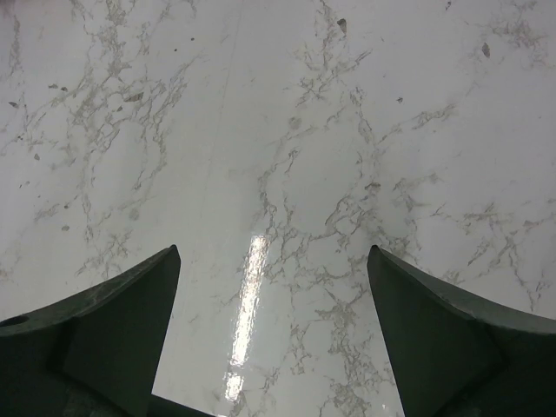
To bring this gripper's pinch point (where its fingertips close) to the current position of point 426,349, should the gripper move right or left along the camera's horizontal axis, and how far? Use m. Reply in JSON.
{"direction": "right", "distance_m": 0.043}

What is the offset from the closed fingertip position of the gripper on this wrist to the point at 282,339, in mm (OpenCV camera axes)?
(8, 94, 150)

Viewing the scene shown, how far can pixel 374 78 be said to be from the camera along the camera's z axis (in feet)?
1.020

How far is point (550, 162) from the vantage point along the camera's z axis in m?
0.263

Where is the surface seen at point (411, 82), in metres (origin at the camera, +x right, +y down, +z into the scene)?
(0.121, -0.113, 0.301)

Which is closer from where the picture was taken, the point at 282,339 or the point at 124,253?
the point at 282,339

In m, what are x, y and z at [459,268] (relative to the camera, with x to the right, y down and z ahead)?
(0.146, 0.048, 0.269)

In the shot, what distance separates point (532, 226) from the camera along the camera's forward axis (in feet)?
0.852

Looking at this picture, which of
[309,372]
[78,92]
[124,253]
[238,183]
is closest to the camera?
[309,372]

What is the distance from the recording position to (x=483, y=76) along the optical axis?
286mm

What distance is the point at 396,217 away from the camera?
11.34 inches

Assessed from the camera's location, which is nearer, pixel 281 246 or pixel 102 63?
pixel 281 246

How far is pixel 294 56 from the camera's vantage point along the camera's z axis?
33.6 cm

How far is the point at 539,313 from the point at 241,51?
35.1 cm

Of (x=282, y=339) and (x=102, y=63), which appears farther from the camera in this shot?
(x=102, y=63)

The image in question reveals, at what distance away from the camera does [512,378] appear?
5.9 centimetres

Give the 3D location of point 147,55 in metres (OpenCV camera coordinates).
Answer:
(-0.149, -0.178, 0.388)

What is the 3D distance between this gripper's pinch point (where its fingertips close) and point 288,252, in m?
0.162

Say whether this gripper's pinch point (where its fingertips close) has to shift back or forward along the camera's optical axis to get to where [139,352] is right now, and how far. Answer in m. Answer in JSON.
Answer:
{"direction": "back", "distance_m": 0.043}

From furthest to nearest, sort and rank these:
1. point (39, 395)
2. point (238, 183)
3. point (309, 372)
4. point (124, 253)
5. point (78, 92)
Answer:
point (78, 92)
point (124, 253)
point (238, 183)
point (309, 372)
point (39, 395)

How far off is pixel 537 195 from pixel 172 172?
0.327m

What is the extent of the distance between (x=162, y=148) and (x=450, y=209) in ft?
0.941

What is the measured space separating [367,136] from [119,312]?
26.3cm

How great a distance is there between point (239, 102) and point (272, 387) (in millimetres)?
271

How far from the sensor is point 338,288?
293 millimetres

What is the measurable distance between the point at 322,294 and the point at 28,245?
1.143 ft

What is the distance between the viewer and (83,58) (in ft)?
1.359
